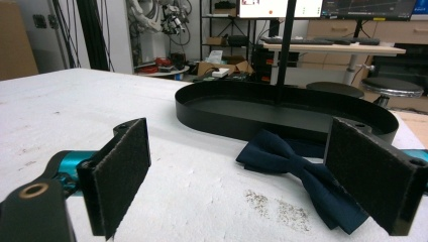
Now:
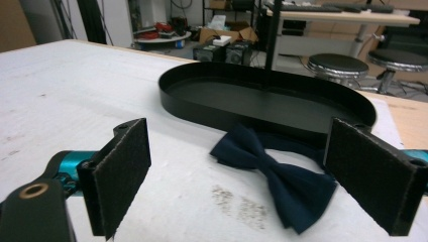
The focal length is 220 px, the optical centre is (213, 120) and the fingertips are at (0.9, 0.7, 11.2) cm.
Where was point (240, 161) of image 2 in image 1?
[270, 165]
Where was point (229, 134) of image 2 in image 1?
[254, 141]
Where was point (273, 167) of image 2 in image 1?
[307, 167]
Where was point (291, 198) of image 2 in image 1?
[333, 197]
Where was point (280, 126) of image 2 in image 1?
[305, 131]
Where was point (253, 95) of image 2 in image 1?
[268, 109]
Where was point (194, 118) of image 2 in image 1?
[213, 129]
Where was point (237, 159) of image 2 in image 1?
[267, 163]
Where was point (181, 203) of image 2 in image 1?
[214, 207]
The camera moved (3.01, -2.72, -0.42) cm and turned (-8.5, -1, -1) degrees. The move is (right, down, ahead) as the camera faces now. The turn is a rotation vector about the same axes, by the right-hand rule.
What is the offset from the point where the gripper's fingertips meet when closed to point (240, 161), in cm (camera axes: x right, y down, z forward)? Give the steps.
In image 1: (270, 165)
Lens distortion: small
Without the rotation = (270, 165) rotated by (8.5, 1, 1) degrees = (272, 133)
Disparity in x = 272 - 240 = 32 px
Pixels from centre = 272 - 213 = 59 px
Depth = (focal length * move right - pixels from centre * move ahead) / disparity = (220 * 3.01 - 59 * (-0.42)) / 32 = (662.2 - (-24.78)) / 32 = 686.98 / 32 = 21.5 cm
Right of the camera = (x - centre x) * depth / focal length = (240 - 213) * 21.5 / 220 = 2.6 cm
Down from the camera = (y - centre y) * depth / focal length = (161 - 120) * 21.5 / 220 = 4.0 cm
Offset = (right, down, depth) - fingertips = (2.6, 4.0, 21.5) - (0.9, 0.7, 11.2) = (1.7, 3.3, 10.3) cm
If I closed now, would that point be between the fingertips? no
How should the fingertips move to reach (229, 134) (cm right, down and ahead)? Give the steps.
In image 1: (254, 141)
Lens distortion: small
Without the rotation = (254, 141) rotated by (8.5, 1, 1) degrees = (258, 109)
Disparity in x = 258 - 229 = 29 px
Pixels from centre = 258 - 213 = 45 px
Depth = (focal length * move right - pixels from centre * move ahead) / disparity = (220 * 3.01 - 45 * (-0.42)) / 29 = (662.2 - (-18.9)) / 29 = 681.1 / 29 = 23.5 cm
Right of the camera = (x - centre x) * depth / focal length = (229 - 213) * 23.5 / 220 = 1.7 cm
Down from the camera = (y - centre y) * depth / focal length = (134 - 120) * 23.5 / 220 = 1.5 cm
Offset = (right, down, depth) - fingertips = (1.7, 1.5, 23.5) - (0.9, 0.7, 11.2) = (0.8, 0.8, 12.3) cm
If I closed now, would that point be between the fingertips? no
